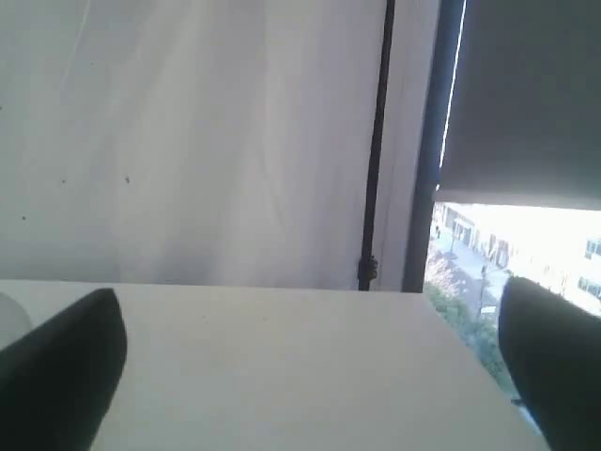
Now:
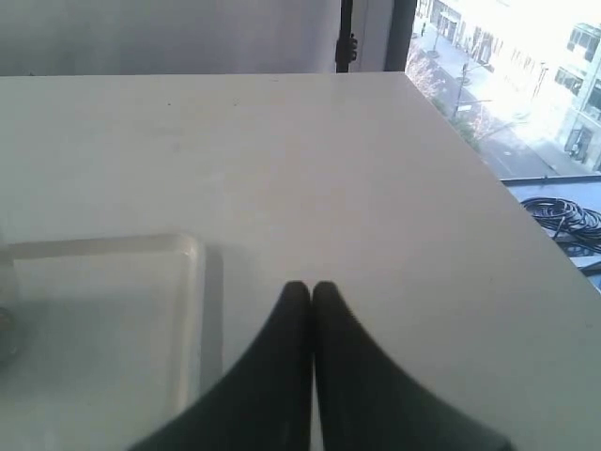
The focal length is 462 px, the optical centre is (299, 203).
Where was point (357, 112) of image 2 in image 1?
[378, 333]
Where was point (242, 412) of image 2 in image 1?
on the gripper
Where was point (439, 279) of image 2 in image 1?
out of view
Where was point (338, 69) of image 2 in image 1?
[360, 287]
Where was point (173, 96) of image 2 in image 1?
[206, 308]
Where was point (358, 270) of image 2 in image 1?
out of view
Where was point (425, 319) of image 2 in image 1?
out of view
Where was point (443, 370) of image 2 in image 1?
out of view
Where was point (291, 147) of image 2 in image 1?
[314, 369]
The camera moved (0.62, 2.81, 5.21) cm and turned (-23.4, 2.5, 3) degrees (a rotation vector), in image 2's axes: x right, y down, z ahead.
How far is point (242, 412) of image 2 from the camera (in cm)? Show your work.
Match in image 1: it moves with the camera, so can't triangulate
Estimated depth ~ 6.5 cm
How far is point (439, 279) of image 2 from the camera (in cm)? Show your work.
Match in image 1: out of view, so can't triangulate
Estimated depth ~ 39.3 cm
